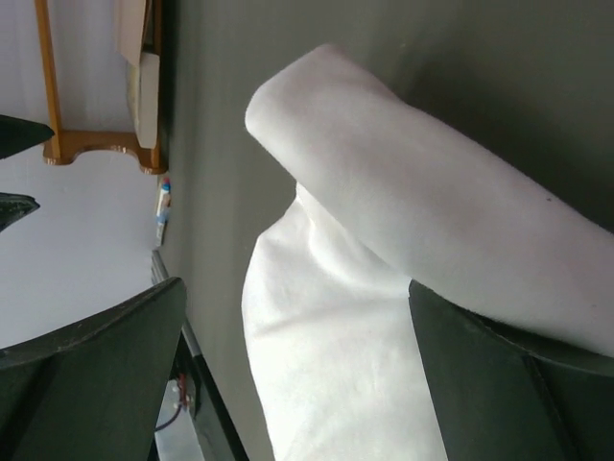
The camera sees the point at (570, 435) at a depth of 2.4 inches.
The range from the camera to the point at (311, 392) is 7.1 inches.
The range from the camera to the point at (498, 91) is 5.1 inches.
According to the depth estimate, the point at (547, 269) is 3.4 inches from the camera.
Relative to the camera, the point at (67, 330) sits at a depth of 3.6 inches.
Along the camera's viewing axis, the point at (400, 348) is 5.9 inches out.
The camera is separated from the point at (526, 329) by 3.6 inches.
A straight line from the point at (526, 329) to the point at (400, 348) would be 2.5 inches long.
